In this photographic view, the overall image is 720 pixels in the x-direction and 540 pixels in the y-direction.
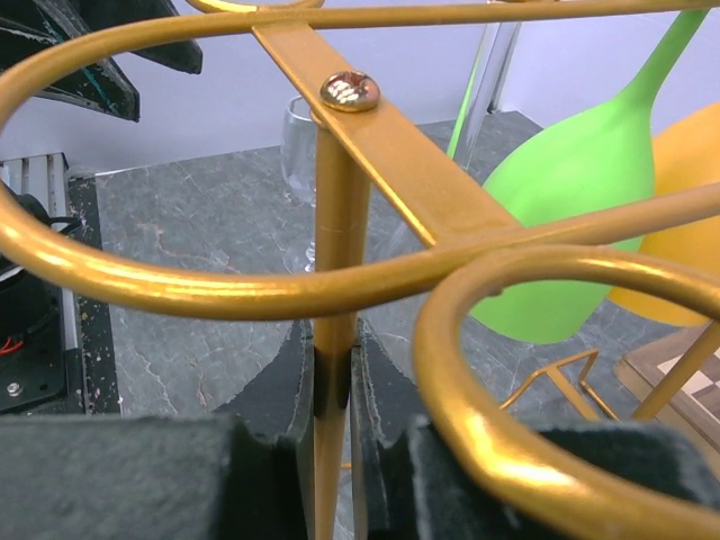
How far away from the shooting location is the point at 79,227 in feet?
1.809

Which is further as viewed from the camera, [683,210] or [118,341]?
[118,341]

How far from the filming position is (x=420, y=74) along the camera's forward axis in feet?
2.757

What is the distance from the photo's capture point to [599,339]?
0.495 m

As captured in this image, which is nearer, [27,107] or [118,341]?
[118,341]

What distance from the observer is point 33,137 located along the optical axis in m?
0.631

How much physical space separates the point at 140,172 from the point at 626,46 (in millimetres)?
685

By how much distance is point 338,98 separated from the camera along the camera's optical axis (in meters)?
0.076

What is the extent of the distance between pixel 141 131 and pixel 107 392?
0.425m

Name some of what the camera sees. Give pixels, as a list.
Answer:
- wine glass rack [378,135]

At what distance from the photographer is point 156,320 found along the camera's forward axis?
18.02 inches

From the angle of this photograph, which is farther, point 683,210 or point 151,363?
point 151,363

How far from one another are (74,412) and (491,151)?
65.2 cm

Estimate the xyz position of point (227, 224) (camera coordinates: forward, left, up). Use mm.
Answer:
(575, 158, 54)

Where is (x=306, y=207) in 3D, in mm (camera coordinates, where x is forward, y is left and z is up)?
(614, 68, 79)

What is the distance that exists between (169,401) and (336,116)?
382mm

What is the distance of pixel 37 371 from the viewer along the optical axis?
0.394m

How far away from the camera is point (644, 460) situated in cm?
3.3
